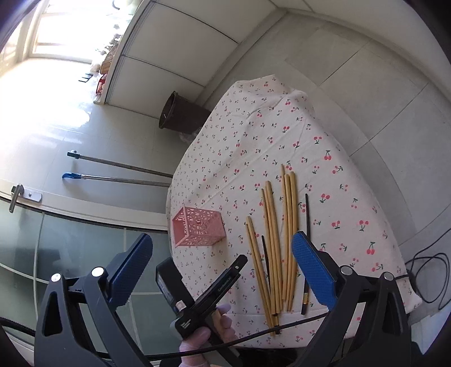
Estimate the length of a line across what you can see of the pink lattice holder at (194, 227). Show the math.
Physical size ≈ 12.2 cm
Edges: (172, 226), (223, 224)
Size in the image = √((223 - 172)² + (226 - 224)²) = 51 px
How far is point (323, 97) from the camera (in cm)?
49.2
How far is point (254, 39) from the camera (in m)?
0.824
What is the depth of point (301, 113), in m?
0.286
